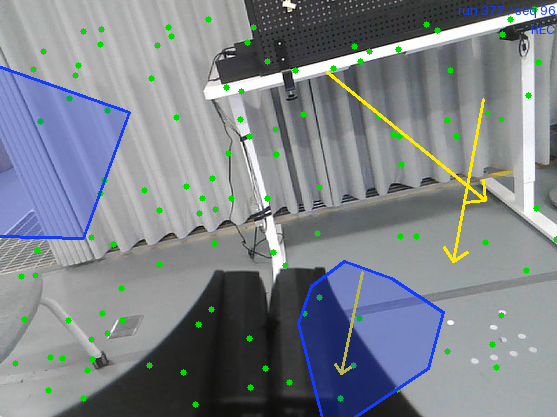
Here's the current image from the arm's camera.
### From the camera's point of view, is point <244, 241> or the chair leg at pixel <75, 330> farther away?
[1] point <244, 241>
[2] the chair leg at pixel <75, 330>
[1] point <244, 241>

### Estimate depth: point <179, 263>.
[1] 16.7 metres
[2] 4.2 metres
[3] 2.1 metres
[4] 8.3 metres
[3] 2.1 metres

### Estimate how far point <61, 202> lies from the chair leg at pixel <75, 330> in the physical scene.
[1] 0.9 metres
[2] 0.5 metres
[1] 0.9 metres

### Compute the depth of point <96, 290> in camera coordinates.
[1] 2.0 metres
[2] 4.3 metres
[1] 2.0 metres

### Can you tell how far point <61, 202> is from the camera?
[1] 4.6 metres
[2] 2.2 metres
[2] 2.2 metres

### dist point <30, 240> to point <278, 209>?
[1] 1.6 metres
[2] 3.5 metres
[1] 1.6 metres

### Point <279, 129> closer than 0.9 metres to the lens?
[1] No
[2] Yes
[1] No

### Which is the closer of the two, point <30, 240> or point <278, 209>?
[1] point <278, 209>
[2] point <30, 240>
[1] point <278, 209>

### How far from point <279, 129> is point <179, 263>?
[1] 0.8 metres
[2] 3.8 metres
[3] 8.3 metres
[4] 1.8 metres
[1] 0.8 metres

